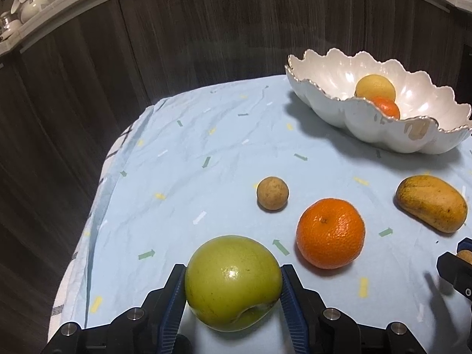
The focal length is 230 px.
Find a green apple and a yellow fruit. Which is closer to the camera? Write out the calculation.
Green apple: pixel (232, 277), depth ≈ 9.1 cm
Yellow fruit: pixel (372, 86), depth ≈ 24.0 cm
Comparison: 9.1 < 24.0
Closer: green apple
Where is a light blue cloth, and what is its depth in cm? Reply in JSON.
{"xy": [179, 184], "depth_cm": 22.0}
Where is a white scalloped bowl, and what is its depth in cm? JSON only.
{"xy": [335, 72], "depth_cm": 32.2}
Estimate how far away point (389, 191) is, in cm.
18.7
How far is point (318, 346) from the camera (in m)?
0.059
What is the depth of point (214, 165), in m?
0.234
